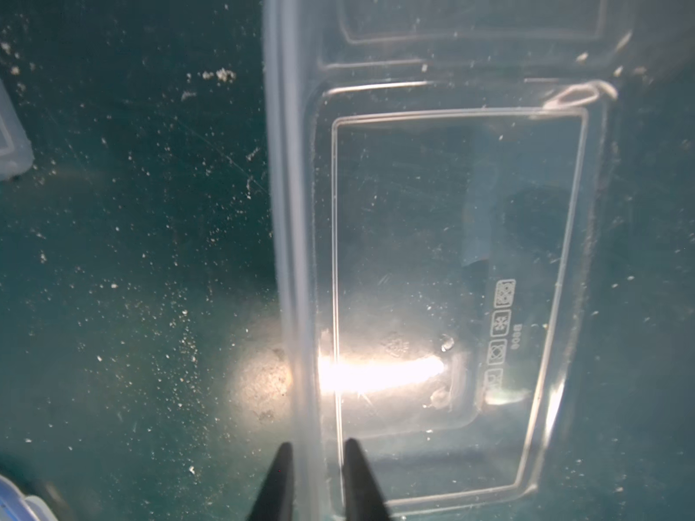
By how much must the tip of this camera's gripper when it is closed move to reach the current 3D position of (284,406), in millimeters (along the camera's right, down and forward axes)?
(-23, 15, 56)

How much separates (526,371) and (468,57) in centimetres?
14.3

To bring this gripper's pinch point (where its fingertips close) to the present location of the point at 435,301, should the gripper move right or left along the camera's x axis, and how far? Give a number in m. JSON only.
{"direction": "right", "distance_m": 0.052}

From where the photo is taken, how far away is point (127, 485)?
0.14 metres

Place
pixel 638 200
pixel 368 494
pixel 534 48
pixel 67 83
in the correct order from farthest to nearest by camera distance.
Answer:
pixel 638 200 → pixel 534 48 → pixel 67 83 → pixel 368 494

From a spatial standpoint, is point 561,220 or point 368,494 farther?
point 561,220

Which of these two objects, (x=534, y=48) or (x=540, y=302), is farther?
(x=540, y=302)

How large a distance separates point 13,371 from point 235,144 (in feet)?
0.49

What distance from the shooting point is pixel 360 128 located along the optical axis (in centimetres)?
12.5

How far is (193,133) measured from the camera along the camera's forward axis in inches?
4.53

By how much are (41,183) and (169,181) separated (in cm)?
5.1

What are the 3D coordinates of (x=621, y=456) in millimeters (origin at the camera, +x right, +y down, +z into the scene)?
(164, 111, 186)

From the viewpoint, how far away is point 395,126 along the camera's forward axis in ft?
0.41

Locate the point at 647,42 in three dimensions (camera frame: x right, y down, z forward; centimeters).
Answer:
(11.6, -7.9, 13.5)

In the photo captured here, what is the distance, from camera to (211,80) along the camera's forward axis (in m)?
0.11

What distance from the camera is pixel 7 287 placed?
11.3 cm

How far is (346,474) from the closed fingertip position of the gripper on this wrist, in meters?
0.02

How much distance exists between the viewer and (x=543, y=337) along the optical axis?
15.9cm

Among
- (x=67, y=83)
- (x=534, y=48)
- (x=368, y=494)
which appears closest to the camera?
(x=368, y=494)

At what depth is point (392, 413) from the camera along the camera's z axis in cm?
15.7

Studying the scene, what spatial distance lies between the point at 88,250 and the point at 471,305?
0.583 feet

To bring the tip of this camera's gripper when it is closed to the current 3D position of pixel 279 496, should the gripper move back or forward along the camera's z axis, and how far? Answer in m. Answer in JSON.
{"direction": "back", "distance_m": 0.026}

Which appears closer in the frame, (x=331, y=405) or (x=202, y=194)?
(x=202, y=194)

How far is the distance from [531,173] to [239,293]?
0.14 meters

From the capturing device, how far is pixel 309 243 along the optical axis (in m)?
0.13

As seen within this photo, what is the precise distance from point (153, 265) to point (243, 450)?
10.3 cm

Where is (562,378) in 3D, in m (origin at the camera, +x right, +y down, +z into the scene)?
(0.115, 0.060, 0.166)
